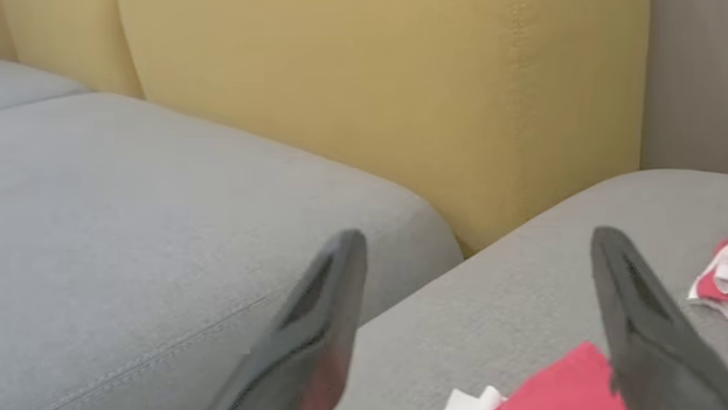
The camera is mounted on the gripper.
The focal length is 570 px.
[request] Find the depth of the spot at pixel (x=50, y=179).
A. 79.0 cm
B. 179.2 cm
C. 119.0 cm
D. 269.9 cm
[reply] A.
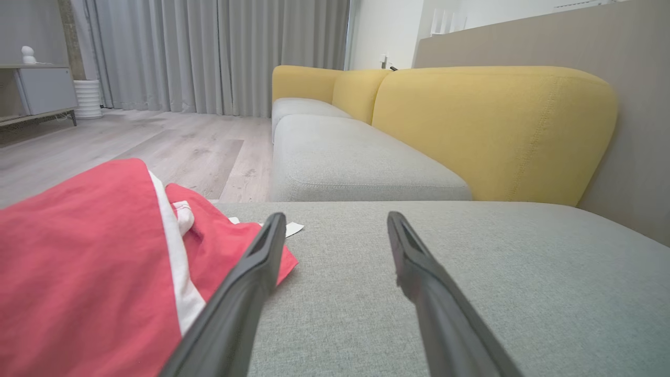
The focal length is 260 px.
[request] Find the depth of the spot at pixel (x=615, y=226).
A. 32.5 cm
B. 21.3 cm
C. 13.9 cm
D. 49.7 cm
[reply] D.
